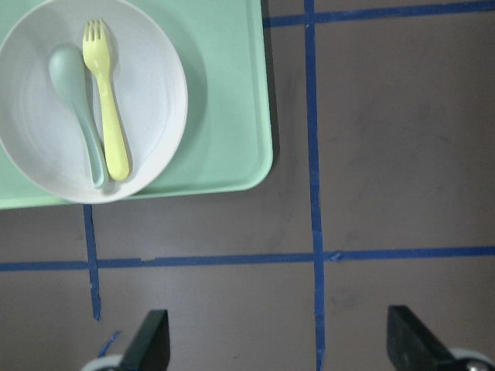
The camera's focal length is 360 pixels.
Sliding the spoon seen at (66, 66) straight sideways out of the frame, which way is the shorter trip, left or right?
[A] right [B] left
B

If we cropped this photo down to only its right half, would the fork seen at (95, 44) still be in it?
[A] no [B] yes
A

If a vertical line through the gripper splits the frame and I delete the piece lacking the fork seen at (95, 44), is it the right or left piece that gets deleted?
[A] right [B] left
A

Pushing the spoon seen at (66, 66) leftward: does that bring it nearer the image centre?
[A] no [B] yes
A

